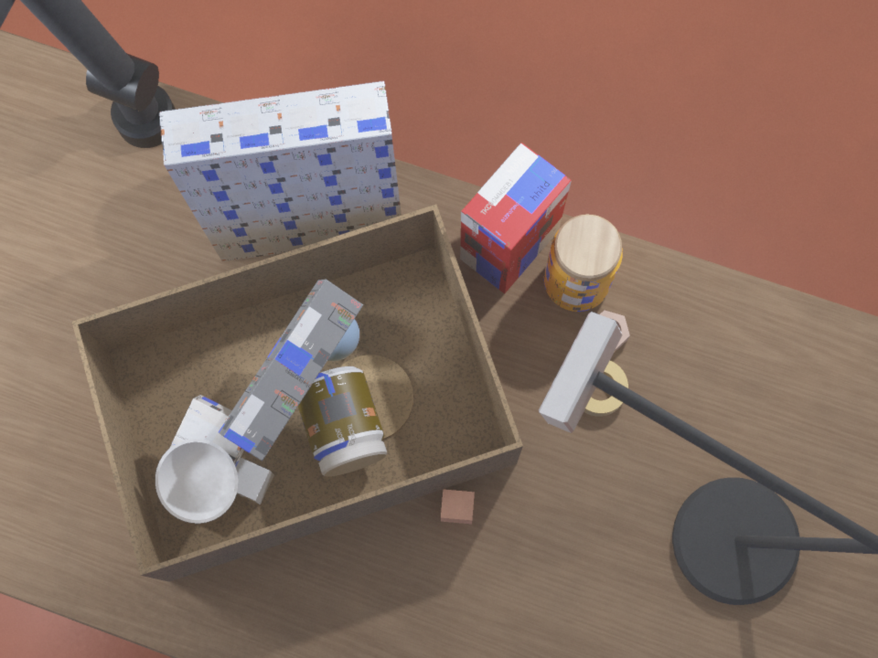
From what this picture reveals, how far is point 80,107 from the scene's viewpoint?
1.393 m

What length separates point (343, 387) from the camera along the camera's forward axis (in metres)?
1.226

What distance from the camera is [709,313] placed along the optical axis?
1323 mm

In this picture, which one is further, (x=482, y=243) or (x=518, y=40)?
(x=518, y=40)

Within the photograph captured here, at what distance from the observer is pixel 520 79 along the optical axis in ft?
7.124

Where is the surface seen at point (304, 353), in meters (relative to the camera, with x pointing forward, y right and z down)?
(1.186, -0.131, 0.024)

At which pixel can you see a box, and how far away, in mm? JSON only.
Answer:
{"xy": [290, 368], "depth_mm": 1183}

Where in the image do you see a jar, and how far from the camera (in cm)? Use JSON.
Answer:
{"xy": [342, 421], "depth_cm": 121.5}

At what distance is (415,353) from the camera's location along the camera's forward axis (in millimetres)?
1313

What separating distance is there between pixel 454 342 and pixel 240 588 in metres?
0.340

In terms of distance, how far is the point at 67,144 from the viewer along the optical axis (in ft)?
4.533

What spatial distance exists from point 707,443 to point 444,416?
0.402 meters

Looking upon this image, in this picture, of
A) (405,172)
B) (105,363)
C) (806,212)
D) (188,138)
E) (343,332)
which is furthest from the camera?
(806,212)

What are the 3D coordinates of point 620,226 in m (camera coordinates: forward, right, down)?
(2.100, 0.312, -0.177)

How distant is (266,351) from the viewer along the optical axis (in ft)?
4.315

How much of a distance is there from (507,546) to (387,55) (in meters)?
1.179

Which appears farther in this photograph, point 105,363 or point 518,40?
point 518,40

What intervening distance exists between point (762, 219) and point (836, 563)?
95.9cm

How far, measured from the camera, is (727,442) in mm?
1288
